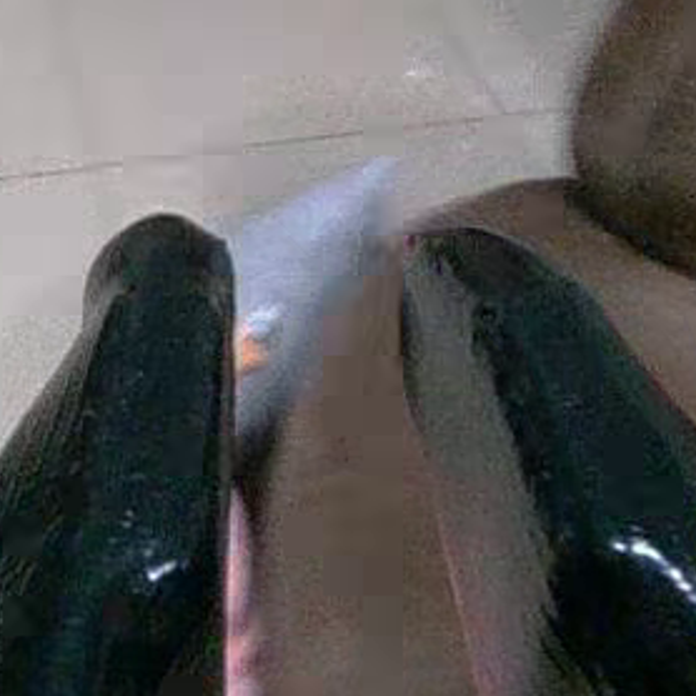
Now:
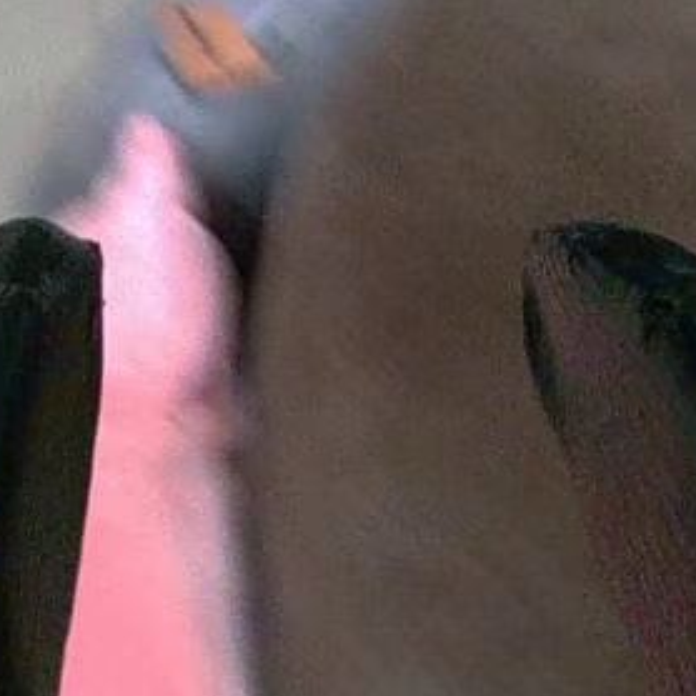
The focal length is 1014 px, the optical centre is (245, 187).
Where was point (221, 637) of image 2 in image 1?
out of view
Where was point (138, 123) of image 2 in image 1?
hidden
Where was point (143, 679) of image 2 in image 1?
out of view
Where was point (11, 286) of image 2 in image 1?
on the gripper
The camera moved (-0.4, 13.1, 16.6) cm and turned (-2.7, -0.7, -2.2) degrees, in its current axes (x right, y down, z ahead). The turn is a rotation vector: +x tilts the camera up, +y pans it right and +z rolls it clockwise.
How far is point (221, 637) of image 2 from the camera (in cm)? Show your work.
Match in image 1: out of view, so can't triangulate
Estimated depth ≈ 30.4 cm
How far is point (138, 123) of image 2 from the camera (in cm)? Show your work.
Match in image 1: hidden, so can't triangulate
Estimated depth ≈ 46.0 cm
